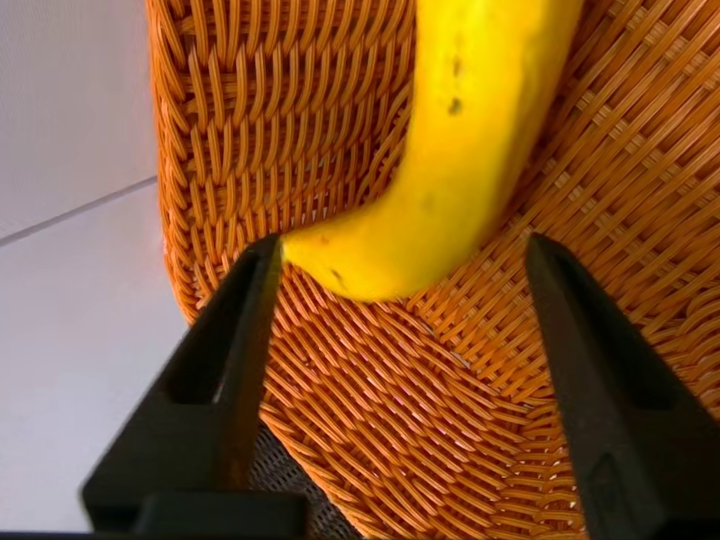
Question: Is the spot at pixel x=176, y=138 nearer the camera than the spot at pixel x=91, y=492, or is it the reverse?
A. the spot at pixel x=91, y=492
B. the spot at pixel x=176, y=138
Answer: A

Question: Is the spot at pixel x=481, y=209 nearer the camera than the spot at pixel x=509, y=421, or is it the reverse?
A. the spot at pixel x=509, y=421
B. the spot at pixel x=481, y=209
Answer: B

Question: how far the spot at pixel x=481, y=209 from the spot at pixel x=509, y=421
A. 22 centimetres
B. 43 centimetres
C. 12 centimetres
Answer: C

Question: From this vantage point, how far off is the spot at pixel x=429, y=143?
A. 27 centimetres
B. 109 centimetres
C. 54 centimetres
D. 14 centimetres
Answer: D

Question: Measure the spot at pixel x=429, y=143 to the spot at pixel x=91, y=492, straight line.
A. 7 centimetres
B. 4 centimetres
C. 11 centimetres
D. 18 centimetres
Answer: C

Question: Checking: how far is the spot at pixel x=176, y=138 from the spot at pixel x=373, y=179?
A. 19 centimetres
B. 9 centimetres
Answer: B

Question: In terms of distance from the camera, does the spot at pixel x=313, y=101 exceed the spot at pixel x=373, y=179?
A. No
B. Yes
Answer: A

